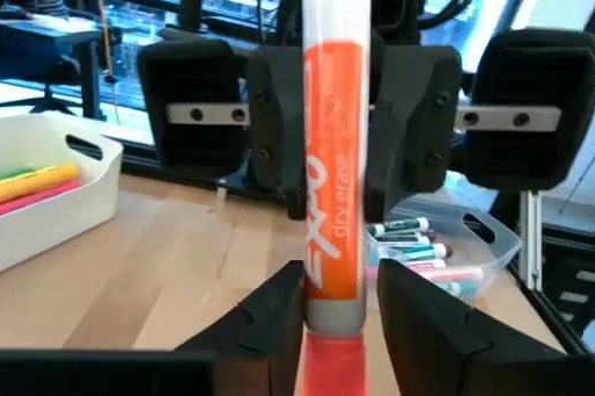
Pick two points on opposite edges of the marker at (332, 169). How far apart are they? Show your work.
True size ≈ 1.5 cm
Opposite edges: (306, 169), (364, 169)
Size in pixels = 364 - 306 = 58 px
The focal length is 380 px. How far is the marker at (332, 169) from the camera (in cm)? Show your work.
Depth = focal length × true size / size in pixels = 380 × 1.5 / 58 = 9.8 cm
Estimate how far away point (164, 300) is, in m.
0.337
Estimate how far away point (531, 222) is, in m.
0.486
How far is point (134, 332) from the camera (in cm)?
30.1
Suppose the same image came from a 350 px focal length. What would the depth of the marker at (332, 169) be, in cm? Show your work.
Depth = focal length × true size / size in pixels = 350 × 1.5 / 58 = 9.1 cm
